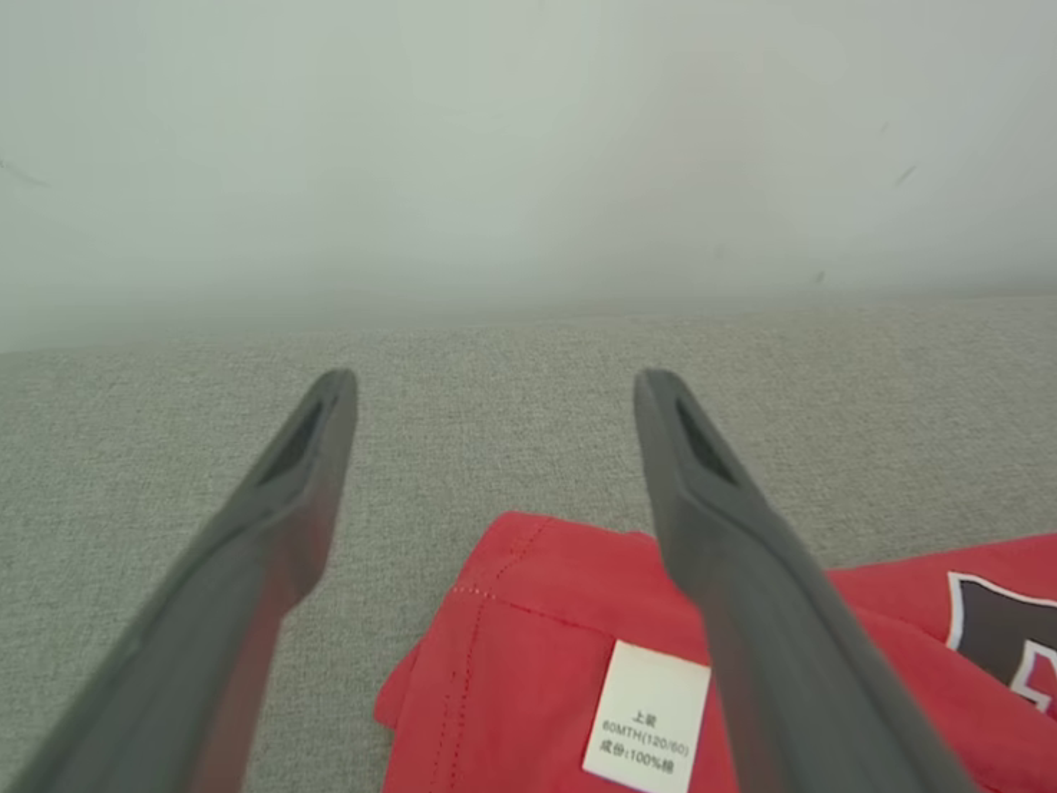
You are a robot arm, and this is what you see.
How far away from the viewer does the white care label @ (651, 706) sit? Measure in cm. 18.8 centimetres
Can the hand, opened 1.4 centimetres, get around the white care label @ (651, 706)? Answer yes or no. no
